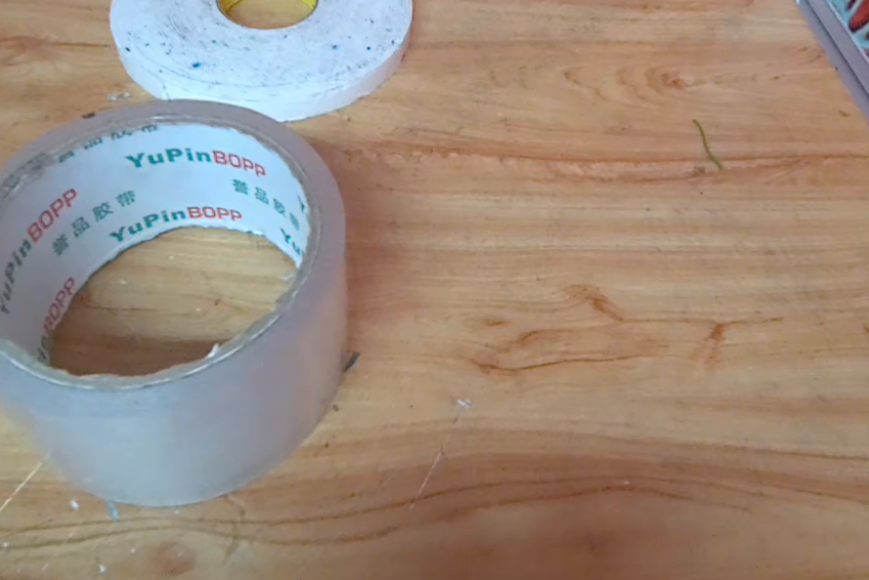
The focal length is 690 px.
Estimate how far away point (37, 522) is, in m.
0.172
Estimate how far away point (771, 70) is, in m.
0.330
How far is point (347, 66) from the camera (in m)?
0.279
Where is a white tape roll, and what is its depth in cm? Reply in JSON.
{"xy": [170, 437], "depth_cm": 15.7}
